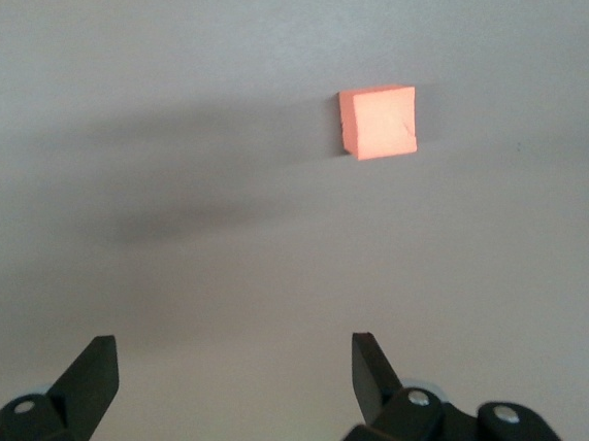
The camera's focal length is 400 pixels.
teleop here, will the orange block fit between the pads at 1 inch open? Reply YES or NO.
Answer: NO
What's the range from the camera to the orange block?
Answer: about 15.2 inches
